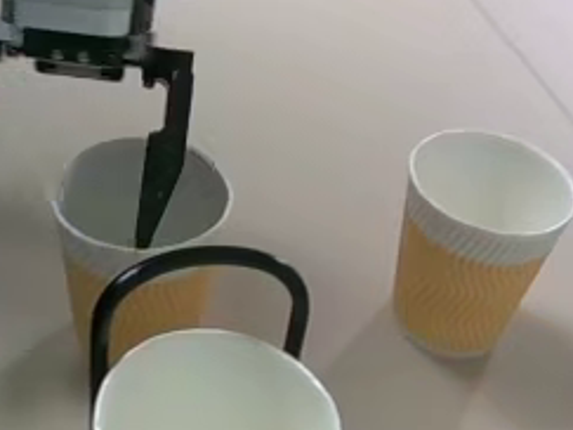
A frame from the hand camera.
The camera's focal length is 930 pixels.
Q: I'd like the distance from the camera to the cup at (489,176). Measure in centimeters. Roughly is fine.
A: 43 cm
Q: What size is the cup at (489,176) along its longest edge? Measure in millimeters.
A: 101 mm
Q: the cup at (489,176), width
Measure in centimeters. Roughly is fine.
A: 6 cm
